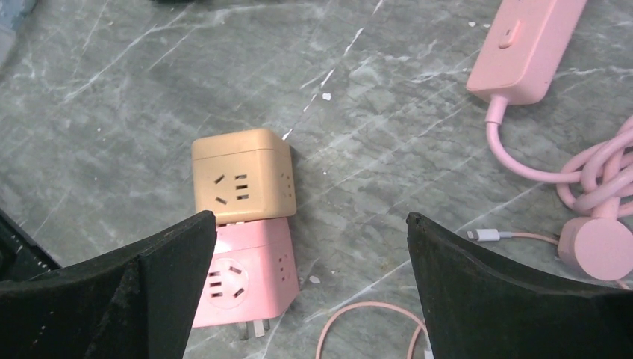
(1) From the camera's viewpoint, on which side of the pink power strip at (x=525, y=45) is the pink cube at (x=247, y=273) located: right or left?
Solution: left
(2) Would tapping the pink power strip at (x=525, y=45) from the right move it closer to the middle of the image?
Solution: yes
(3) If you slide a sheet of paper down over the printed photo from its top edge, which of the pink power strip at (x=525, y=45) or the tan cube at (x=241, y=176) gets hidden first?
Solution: the pink power strip
